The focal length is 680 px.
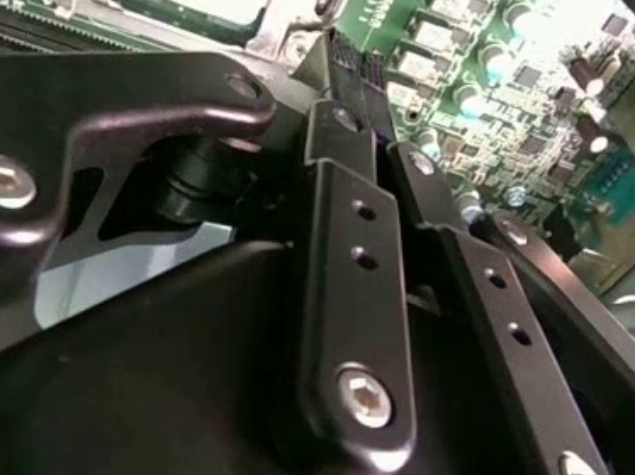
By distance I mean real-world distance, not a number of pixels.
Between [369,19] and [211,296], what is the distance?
138 mm

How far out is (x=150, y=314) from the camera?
0.075m

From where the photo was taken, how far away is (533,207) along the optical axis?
0.249 meters

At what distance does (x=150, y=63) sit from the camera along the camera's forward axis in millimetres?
109

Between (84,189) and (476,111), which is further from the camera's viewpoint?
(476,111)

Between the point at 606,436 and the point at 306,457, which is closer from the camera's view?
the point at 306,457

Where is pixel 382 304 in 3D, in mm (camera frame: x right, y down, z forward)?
(8, 8, 86)

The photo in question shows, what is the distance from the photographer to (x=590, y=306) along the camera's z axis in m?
0.124

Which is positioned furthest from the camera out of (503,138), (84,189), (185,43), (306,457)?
(503,138)

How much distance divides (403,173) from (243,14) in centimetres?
8.3

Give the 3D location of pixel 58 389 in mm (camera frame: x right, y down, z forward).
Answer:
(-24, 14, 61)

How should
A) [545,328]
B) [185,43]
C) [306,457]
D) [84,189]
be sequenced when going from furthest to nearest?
[185,43]
[545,328]
[84,189]
[306,457]

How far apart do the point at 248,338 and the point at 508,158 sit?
17.5 cm

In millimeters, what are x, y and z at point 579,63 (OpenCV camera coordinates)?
(80, -53, 208)

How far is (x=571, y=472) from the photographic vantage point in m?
0.077

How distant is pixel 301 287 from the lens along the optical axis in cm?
8.4

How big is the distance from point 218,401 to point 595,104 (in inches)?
7.47

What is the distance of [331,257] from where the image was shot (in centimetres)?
8.8

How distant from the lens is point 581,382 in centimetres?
11.3

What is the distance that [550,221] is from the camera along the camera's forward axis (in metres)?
0.250

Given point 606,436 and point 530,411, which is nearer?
point 530,411

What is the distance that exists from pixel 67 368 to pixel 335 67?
109mm
